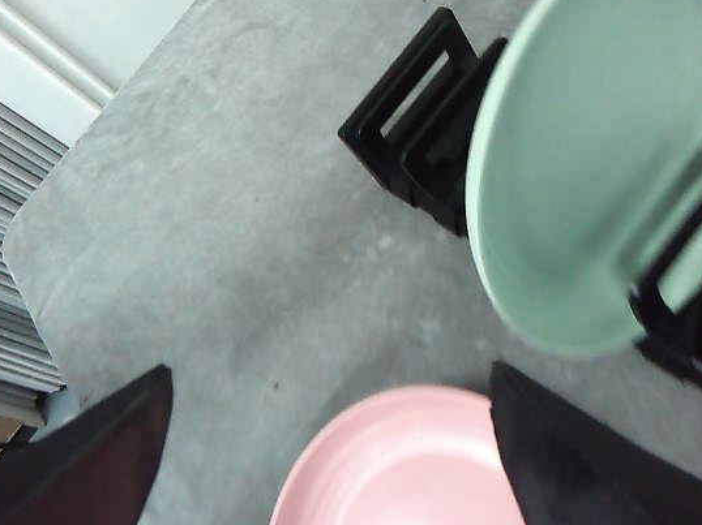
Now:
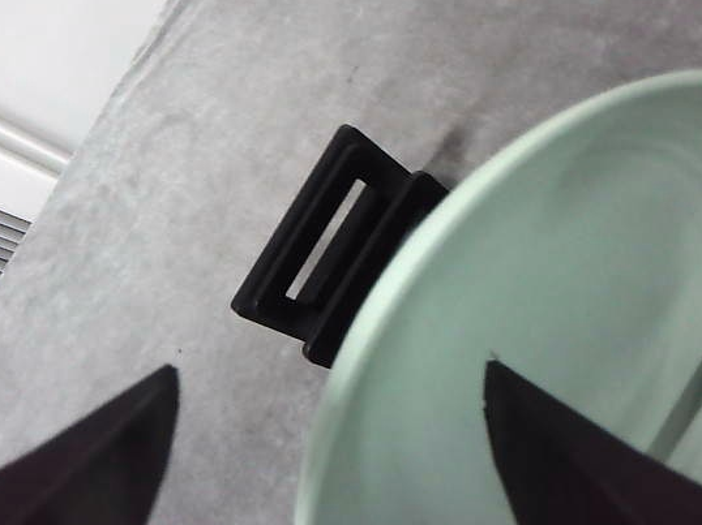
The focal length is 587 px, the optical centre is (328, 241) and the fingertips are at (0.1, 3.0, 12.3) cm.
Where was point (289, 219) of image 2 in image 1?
[387, 77]
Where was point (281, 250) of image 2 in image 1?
[381, 96]
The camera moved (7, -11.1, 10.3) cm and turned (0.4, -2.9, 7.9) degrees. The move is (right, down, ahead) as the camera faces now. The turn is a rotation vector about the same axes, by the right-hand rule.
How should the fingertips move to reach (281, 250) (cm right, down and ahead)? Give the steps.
Match in image 1: (381, 96)
Lens distortion: small
Without the rotation = (381, 96) rotated by (-0.4, 2.9, -7.9) degrees = (391, 92)
Parallax in y = 92 − 250 = -158 px
Pixels from centre = 92 − 241 = -149 px
Depth = (focal length × move down − pixels from centre × move ahead) ÷ parallax = (587 × (-11.1) − (-149) × 10.3) ÷ (-158) = (-6515.7 − (-1534.7)) ÷ (-158) = -4981 ÷ (-158) = 31.5 cm
Right of the camera = (x − centre x) × depth ÷ focal length = (281 − 328) × 31.5 ÷ 587 = -2.5 cm
Down from the camera = (y − centre y) × depth ÷ focal length = (250 − 241) × 31.5 ÷ 587 = 0.5 cm
Offset = (right, down, depth) − fingertips = (-2.5, 0.5, 31.5) − (0.1, 3.0, 12.3) = (-2.6, -2.5, 19.2) cm
Between the fingers? no
